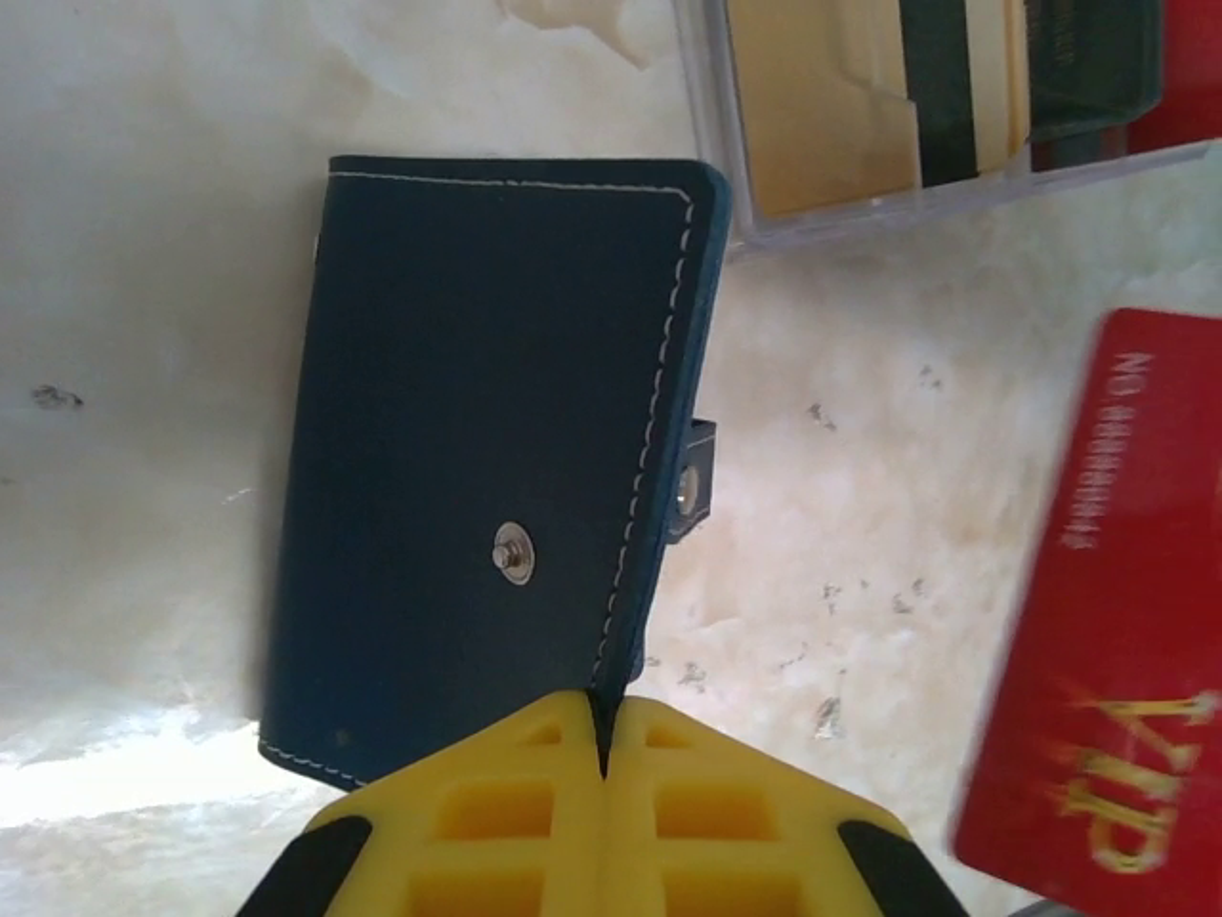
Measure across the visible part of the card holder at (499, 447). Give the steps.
Physical size ≈ 8.0 cm
Edge pixels: (293, 448), (707, 497)
Size in the image = √((707 - 293)² + (497 - 448)²) = 417 px
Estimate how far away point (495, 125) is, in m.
0.15
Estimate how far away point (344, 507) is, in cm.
12.1
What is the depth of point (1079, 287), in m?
0.29
